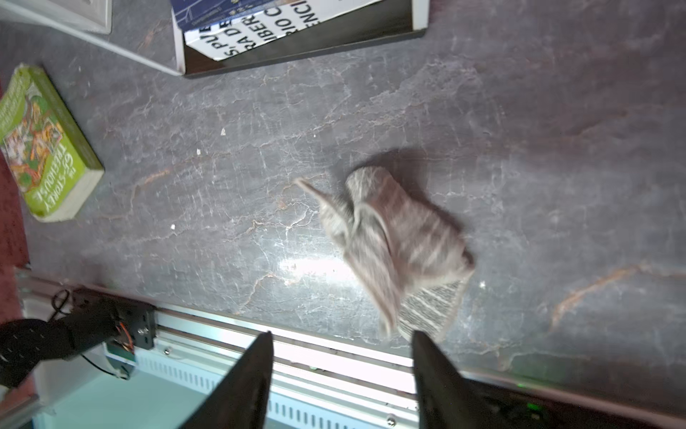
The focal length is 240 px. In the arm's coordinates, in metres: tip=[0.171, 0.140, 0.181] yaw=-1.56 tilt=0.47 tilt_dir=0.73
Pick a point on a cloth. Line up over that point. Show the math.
Cloth: at (408, 261)
Spot straight below the gripper: (385, 257)
Error right in the image ≈ 0.019 m
Error up in the image ≈ -0.007 m
Image right, in the arm's axes = (cos(yaw), sin(yaw)) = (cos(-1.56), sin(-1.56)) = (0.011, -1.000)
Image up, in the arm's axes = (-sin(yaw), cos(yaw)) = (1.000, 0.011)
Move = error right × image right + error up × image up = 0.019 × (0.011, -1.000) + (-0.007) × (1.000, 0.011) = (-0.007, -0.019) m
Target = tip + move = (0.171, 0.140) + (-0.007, -0.019) = (0.164, 0.121) m
Length of the move = √((-0.007)² + (-0.019)²) = 0.02025 m
Lined up before moving (within 0.02 m)? 0.02025 ≥ 0.02, so no
